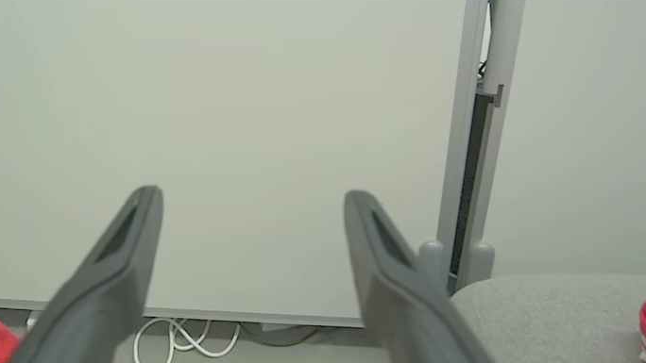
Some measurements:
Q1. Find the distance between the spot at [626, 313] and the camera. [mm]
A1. 440

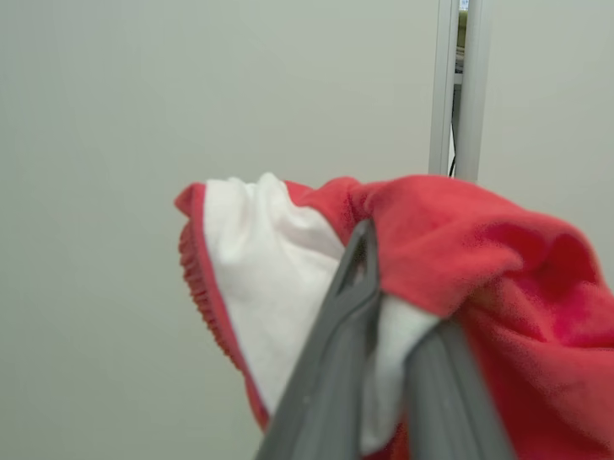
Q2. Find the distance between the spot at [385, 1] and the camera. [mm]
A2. 566

